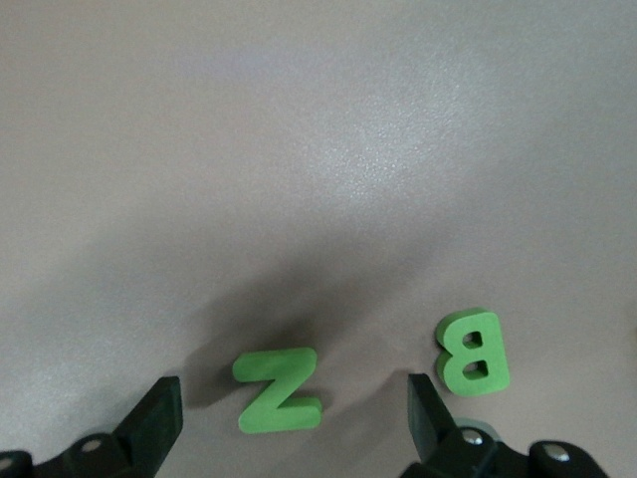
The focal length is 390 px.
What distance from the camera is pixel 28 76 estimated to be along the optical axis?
144 millimetres

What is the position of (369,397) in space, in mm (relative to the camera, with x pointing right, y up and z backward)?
(20, -62, -152)

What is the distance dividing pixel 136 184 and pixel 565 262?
0.170 m

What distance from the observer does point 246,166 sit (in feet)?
0.483

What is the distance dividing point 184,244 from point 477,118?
123mm

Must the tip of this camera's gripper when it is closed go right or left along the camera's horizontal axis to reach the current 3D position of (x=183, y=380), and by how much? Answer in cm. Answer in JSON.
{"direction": "left", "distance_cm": 4.3}

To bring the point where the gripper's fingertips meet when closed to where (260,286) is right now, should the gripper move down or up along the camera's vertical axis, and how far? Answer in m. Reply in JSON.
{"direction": "up", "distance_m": 0.042}

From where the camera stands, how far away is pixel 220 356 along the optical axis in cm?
15.1

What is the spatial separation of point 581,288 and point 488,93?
85 millimetres

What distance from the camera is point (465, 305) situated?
151 millimetres

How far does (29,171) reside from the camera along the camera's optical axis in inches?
5.74

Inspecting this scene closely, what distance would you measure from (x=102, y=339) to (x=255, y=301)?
62 millimetres

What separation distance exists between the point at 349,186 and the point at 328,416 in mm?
91

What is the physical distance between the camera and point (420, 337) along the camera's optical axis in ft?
0.496

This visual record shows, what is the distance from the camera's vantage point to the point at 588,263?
0.150 metres

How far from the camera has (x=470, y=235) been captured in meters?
0.149

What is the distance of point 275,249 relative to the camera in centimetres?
14.9

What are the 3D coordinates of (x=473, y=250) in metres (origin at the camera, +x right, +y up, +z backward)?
(0.060, -0.004, -0.150)

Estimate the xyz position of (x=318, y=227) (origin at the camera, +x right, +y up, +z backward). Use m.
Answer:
(-0.001, 0.005, -0.149)

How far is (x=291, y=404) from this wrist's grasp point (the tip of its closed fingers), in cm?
1.6

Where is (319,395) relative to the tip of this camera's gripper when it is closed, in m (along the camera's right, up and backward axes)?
(0.011, -0.002, 0.012)
